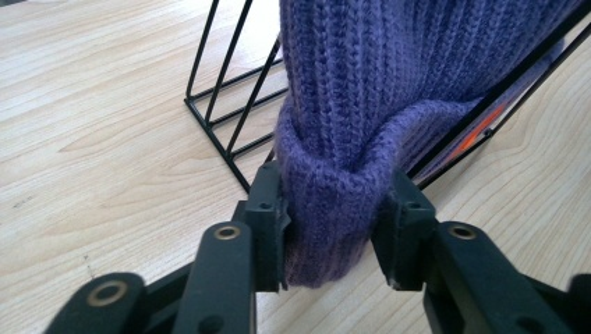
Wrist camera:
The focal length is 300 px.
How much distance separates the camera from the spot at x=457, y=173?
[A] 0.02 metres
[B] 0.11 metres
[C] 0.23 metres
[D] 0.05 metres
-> [C] 0.23 metres
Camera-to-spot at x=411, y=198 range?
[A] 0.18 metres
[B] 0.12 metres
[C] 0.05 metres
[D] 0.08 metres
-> [D] 0.08 metres
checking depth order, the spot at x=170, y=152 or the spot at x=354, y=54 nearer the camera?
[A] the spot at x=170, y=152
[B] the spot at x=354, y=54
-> [B] the spot at x=354, y=54
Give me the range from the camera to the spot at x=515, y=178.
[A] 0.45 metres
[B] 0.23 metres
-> [B] 0.23 metres
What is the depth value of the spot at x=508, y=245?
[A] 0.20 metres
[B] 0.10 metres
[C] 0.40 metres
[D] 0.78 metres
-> [A] 0.20 metres
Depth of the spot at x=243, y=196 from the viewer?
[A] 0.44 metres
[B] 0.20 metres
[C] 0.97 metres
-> [B] 0.20 metres
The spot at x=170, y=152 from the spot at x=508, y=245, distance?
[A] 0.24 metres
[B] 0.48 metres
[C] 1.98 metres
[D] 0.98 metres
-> [A] 0.24 metres
